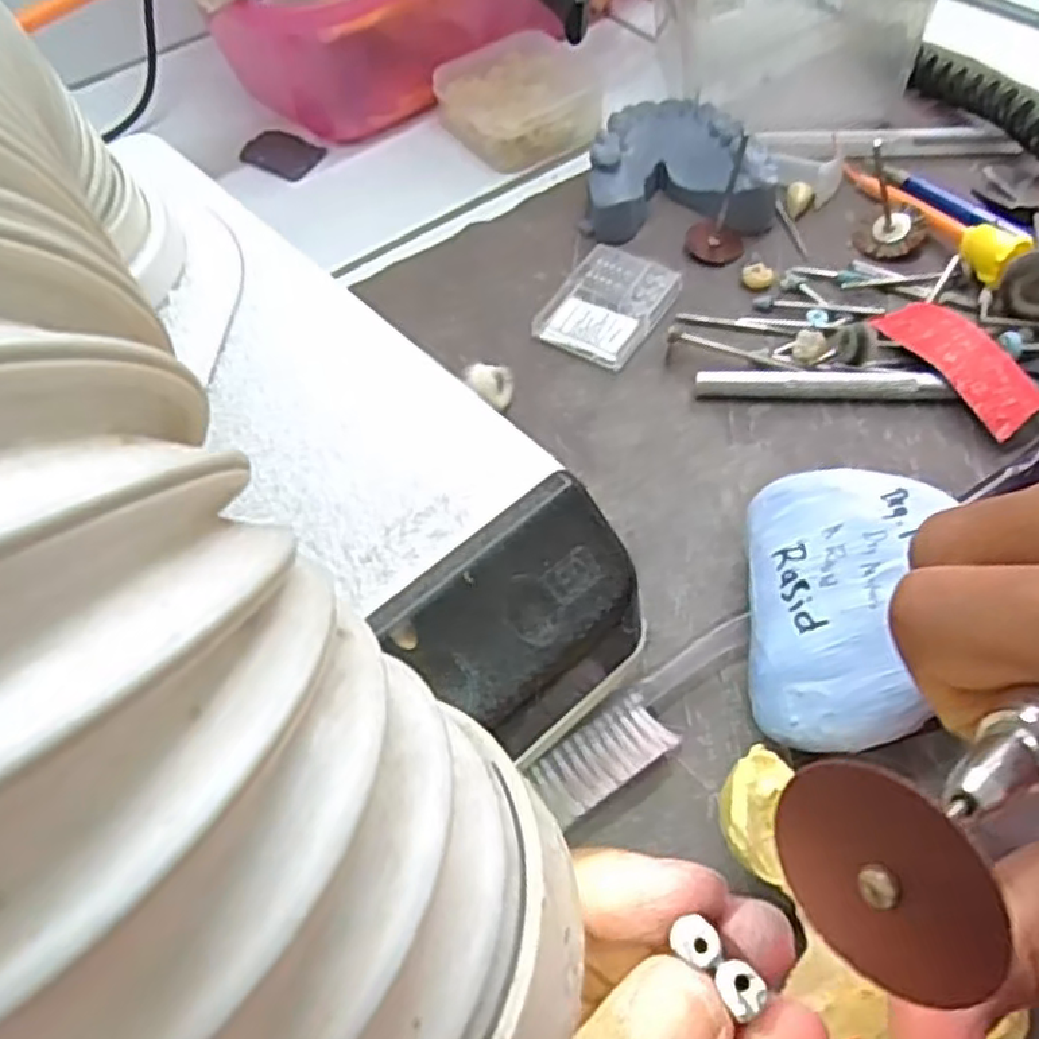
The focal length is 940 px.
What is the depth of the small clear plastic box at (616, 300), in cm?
31.8
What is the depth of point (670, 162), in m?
0.333
